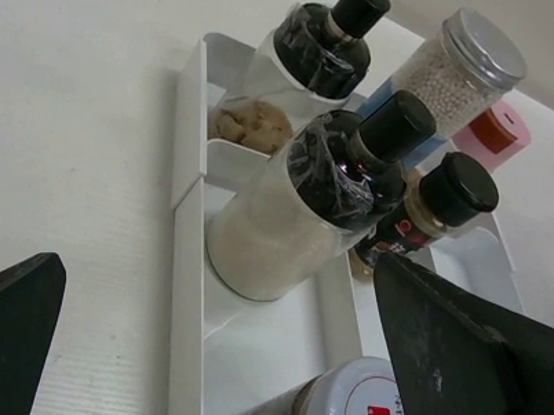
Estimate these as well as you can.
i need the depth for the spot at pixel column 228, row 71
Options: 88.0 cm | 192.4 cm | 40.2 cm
40.2 cm

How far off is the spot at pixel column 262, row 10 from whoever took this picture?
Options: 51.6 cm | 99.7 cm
51.6 cm

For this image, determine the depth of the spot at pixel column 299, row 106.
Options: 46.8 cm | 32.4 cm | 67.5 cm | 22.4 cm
32.4 cm

